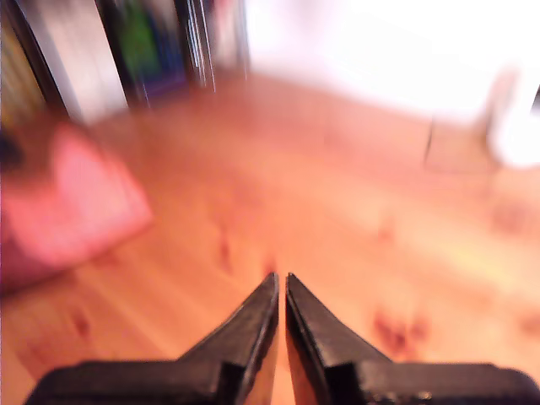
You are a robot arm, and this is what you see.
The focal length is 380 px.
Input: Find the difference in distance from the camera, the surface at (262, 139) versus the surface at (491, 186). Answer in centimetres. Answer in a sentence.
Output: Relative to the surface at (491, 186), the surface at (262, 139) is further back by 11.0cm.
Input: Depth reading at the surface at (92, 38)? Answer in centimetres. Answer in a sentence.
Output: The distance between the lens and the surface at (92, 38) is 66.5cm.
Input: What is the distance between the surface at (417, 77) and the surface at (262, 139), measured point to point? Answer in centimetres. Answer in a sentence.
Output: The 3D distance between the surface at (417, 77) and the surface at (262, 139) comes to 28.3cm.
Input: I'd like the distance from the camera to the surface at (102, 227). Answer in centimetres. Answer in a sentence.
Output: The depth at the surface at (102, 227) is 45.3cm.
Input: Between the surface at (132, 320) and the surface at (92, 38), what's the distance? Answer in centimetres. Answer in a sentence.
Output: The actual distance between the surface at (132, 320) and the surface at (92, 38) is close to 52.4cm.
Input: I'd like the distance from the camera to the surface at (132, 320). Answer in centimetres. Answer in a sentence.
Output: The depth at the surface at (132, 320) is 37.2cm.
